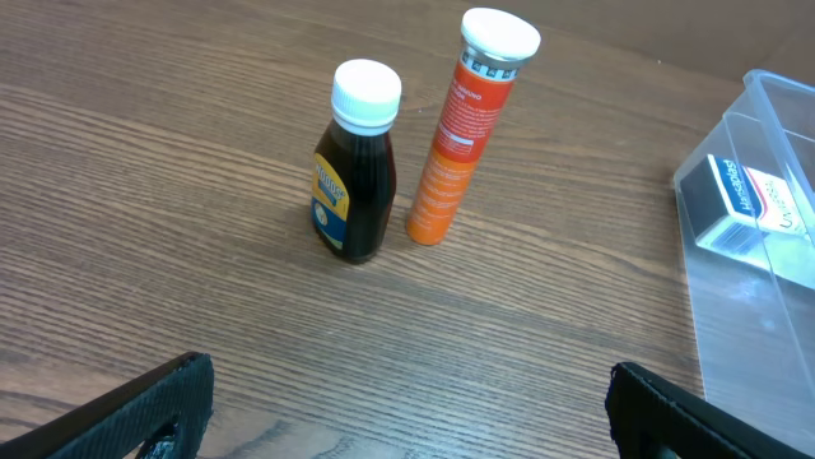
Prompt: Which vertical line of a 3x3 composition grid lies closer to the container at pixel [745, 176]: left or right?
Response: right

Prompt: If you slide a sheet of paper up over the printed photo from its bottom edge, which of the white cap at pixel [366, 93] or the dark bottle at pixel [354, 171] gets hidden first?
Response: the dark bottle

